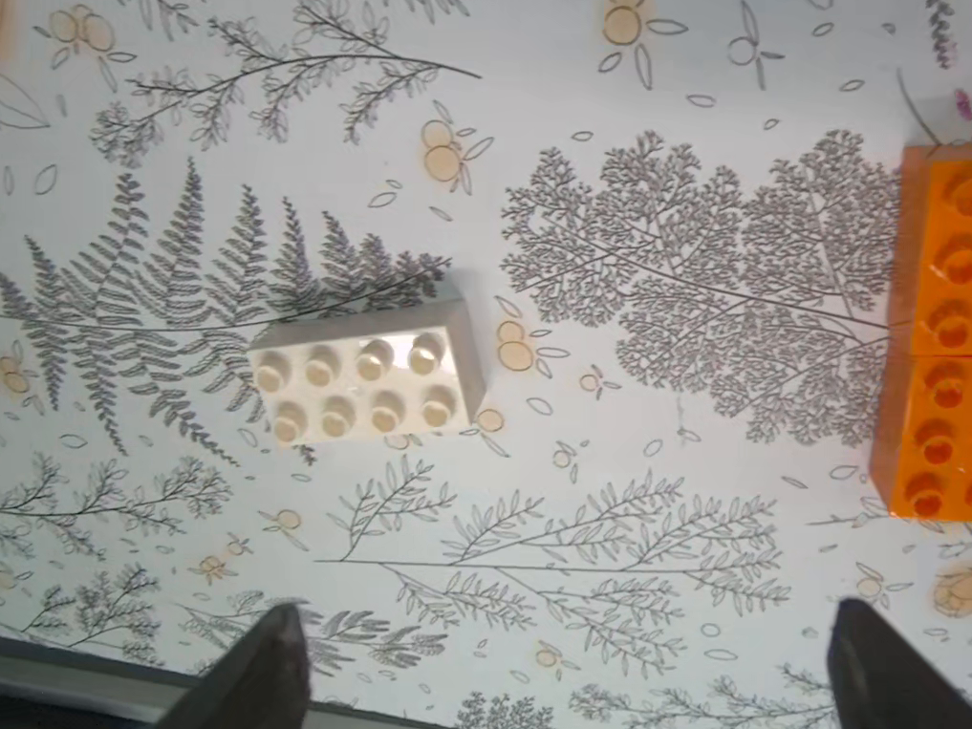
Depth-wise, along the approach, the orange brick at (955, 419) lies in front of the fingers by 74 millimeters.
The left/right displacement of the orange brick at (955, 419) relative to the tool tip is 103 millimeters to the right.
